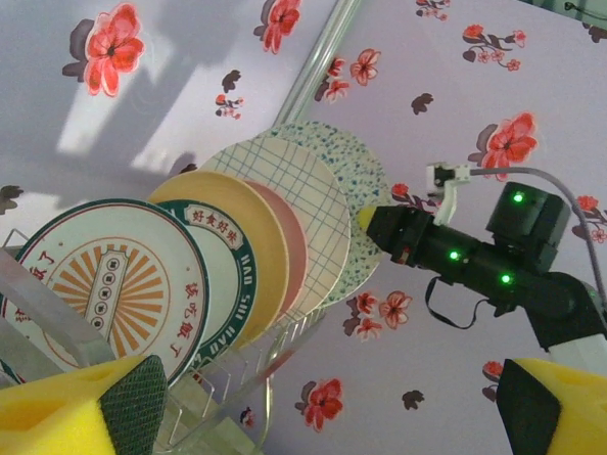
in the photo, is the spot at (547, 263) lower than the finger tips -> no
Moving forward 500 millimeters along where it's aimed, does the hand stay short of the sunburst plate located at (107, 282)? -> no
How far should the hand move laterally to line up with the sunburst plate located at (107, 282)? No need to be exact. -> left 195 millimeters
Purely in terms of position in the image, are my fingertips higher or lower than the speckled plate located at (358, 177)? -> lower
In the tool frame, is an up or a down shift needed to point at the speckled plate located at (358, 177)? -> down
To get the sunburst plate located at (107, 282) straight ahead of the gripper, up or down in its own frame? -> down
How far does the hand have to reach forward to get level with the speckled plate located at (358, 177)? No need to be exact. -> 418 millimeters
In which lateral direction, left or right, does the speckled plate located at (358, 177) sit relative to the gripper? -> right
